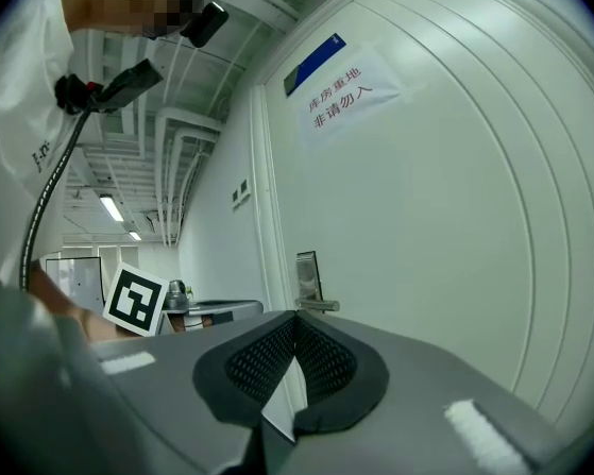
Input: checking depth order, point (378, 98) or point (244, 162) nearer the camera? Answer in a sentence.
Output: Between point (378, 98) and point (244, 162), the one more in the foreground is point (378, 98).
Input: Is the camera closer to point (412, 298) than to point (248, 121)?
Output: yes
Input: What's the camera's distance to point (350, 184)? Answer in a sentence.
Output: The distance from the camera to point (350, 184) comes out to 34.3 cm.
Input: How far into the scene is point (232, 126), counting from the camera? Answer in a sentence.
Output: The distance from the camera to point (232, 126) comes out to 92.5 cm.
Input: Range to point (329, 224)? Answer in a sentence.
Output: From where the picture was taken, point (329, 224) is about 38.9 cm away.
Input: Tell me the distance between point (378, 98) and point (329, 224). Tell me briefly.
Output: Point (378, 98) and point (329, 224) are 32.2 cm apart.
Input: How far is point (350, 184) away from point (232, 126)? Tell me briefly.
Output: The Euclidean distance from point (350, 184) to point (232, 126) measures 103.6 cm.
